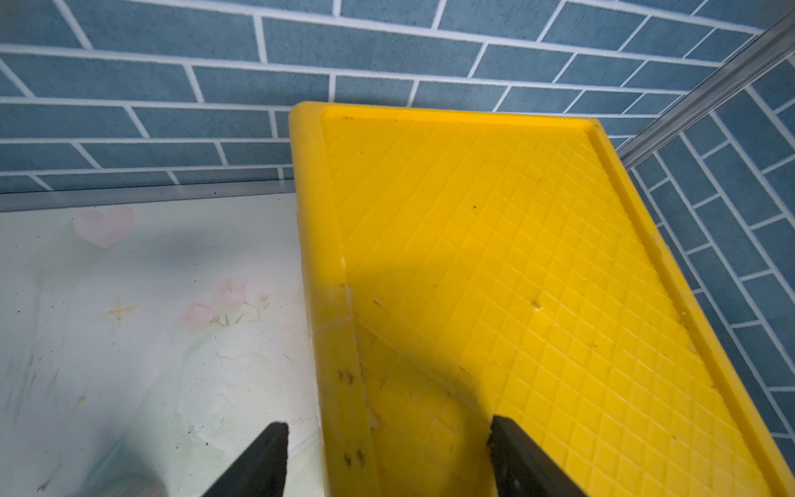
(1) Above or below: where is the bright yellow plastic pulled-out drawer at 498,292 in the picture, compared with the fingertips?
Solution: above
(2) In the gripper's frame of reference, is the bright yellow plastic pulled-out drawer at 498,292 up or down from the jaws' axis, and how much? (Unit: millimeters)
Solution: up by 25
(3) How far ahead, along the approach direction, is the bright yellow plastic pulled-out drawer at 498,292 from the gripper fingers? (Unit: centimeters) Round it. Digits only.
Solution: 4
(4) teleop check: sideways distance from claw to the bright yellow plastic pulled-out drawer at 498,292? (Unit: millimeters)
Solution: right by 46
